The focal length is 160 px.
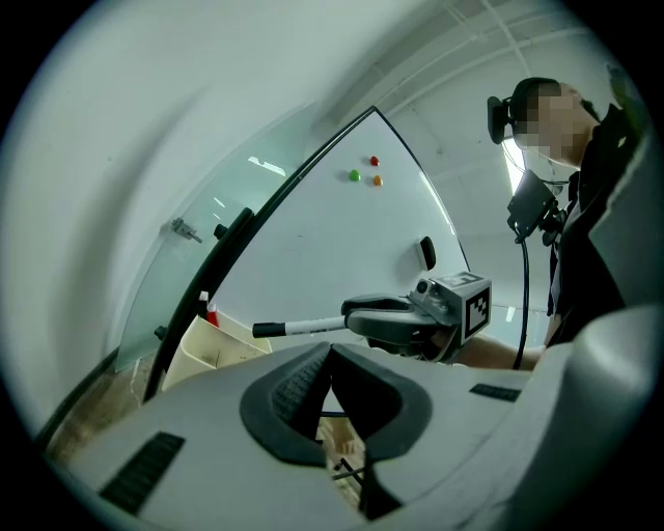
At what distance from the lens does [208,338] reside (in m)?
0.16

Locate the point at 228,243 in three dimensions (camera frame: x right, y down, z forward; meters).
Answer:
(-0.156, -0.033, 0.212)

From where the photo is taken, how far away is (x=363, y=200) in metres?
0.35

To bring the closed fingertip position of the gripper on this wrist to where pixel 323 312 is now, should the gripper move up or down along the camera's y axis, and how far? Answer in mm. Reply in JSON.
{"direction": "down", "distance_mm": 42}

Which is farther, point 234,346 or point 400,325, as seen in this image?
point 234,346

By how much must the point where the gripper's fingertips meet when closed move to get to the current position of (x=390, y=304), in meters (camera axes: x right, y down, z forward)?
(0.076, 0.003, 0.101)

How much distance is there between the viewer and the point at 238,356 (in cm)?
17.9

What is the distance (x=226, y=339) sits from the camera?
17.5cm

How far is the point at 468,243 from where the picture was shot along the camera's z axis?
8.855 ft

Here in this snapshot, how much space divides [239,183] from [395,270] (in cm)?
111.5

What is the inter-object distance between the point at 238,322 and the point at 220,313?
0.03 metres

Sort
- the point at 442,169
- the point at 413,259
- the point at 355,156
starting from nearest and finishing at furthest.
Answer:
the point at 355,156
the point at 413,259
the point at 442,169

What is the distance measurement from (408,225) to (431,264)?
0.15 metres

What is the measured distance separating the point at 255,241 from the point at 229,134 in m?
0.76

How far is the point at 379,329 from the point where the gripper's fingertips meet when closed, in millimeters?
65

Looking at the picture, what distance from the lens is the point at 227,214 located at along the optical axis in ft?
3.14

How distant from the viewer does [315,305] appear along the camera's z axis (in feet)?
0.97

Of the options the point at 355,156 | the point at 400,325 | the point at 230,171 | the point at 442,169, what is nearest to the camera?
the point at 400,325

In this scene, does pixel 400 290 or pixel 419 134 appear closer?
pixel 400 290

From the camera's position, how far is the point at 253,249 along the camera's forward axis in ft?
0.79

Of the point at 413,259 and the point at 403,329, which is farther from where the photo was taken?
the point at 413,259

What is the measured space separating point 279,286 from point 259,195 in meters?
1.26

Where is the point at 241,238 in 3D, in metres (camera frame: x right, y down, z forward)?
(-0.142, -0.042, 0.224)

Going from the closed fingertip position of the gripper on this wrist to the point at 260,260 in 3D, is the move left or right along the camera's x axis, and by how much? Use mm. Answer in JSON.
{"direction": "left", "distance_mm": 125}

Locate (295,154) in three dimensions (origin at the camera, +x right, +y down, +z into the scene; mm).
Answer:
(-363, -1105, 1349)

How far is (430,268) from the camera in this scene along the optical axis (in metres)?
0.46

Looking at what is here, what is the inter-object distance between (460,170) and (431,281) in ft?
8.98
